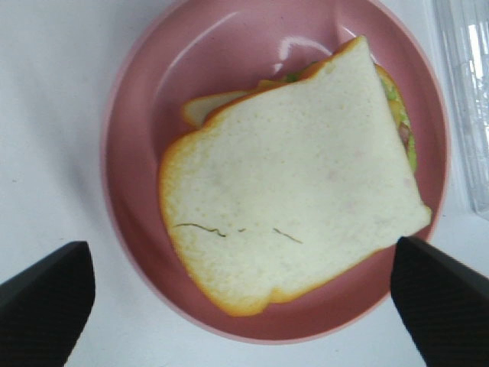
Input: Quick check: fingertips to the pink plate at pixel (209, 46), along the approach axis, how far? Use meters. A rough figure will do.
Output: Still 0.12 m.
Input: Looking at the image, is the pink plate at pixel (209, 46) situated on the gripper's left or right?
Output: Confirmed: left.
